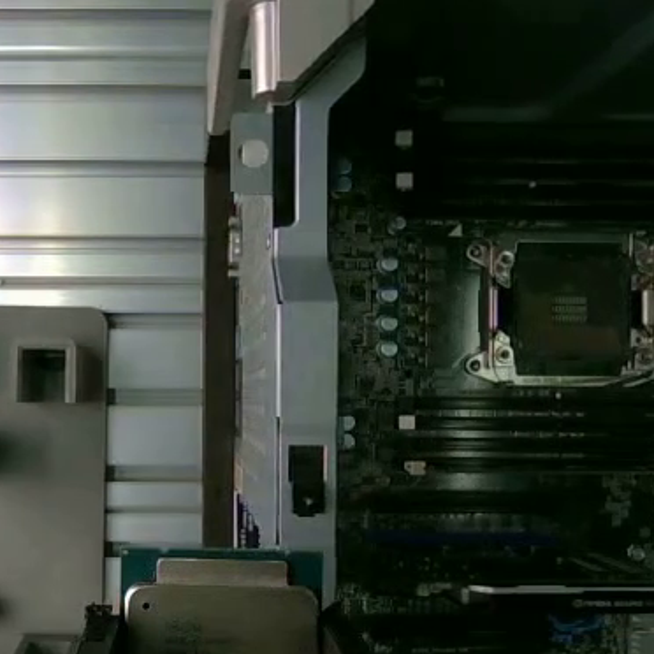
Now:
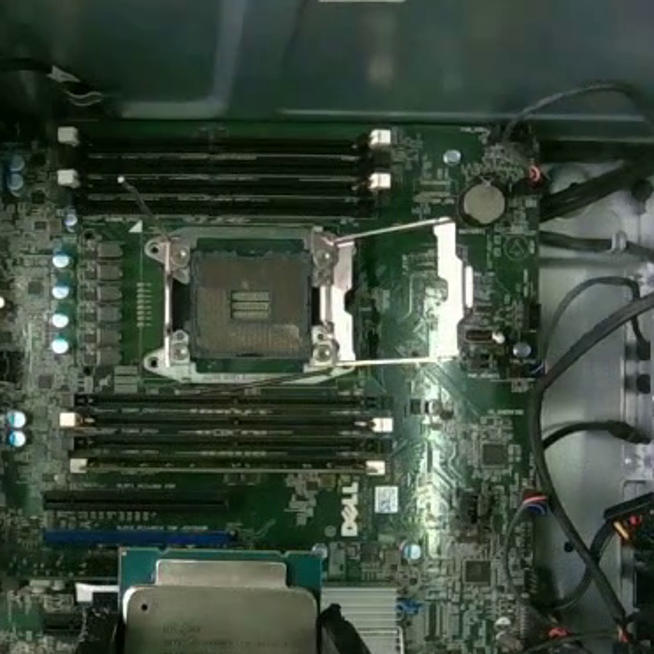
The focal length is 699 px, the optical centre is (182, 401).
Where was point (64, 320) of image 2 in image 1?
[393, 323]
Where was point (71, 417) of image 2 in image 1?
[410, 420]
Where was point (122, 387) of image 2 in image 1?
[442, 390]
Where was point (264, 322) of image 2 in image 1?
[583, 326]
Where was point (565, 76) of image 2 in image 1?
out of view
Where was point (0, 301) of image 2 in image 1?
hidden
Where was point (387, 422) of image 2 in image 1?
out of view
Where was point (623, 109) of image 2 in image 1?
out of view
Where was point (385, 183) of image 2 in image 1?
out of view
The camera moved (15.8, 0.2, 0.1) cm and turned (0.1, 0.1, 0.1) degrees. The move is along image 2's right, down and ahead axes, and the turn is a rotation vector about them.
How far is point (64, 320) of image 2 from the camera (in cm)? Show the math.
In image 1: (393, 323)
Lens distortion: small
With the camera's turn undone = (393, 323) rotated by (-0.1, -0.1, -0.1) degrees = (391, 324)
Parallax in x = 391 - 64 = 327 px
Pixels from centre = 391 - 182 = 209 px
Depth = (focal length * move right - pixels from centre * move ahead) / parallax = (699 * 15.8 - 209 * 0.1) / 327 = (11044.2 - 20.9) / 327 = 11023.3 / 327 = 33.7 cm
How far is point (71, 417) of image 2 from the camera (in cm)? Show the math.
In image 1: (410, 420)
Lens distortion: small
With the camera's turn undone = (410, 420) rotated by (-0.1, -0.1, -0.1) degrees = (409, 421)
Parallax in x = 409 - 71 = 338 px
Pixels from centre = 409 - 182 = 227 px
Depth = (focal length * move right - pixels from centre * move ahead) / parallax = (699 * 15.8 - 227 * 0.1) / 338 = (11044.2 - 22.7) / 338 = 11021.5 / 338 = 32.6 cm
